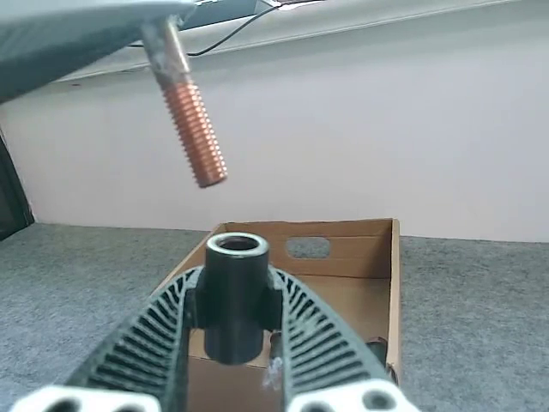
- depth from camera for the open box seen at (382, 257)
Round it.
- 37 centimeters.
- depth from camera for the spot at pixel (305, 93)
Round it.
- 44 centimeters.
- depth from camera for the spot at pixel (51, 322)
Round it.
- 42 centimeters.
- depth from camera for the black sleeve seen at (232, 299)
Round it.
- 12 centimeters.
